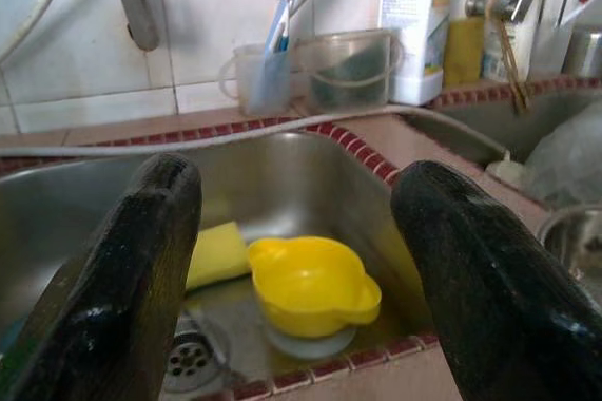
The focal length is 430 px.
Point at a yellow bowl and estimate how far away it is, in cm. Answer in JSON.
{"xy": [312, 284], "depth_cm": 42.8}
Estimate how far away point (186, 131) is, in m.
0.495
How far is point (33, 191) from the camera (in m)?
0.440
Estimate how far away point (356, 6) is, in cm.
56.6
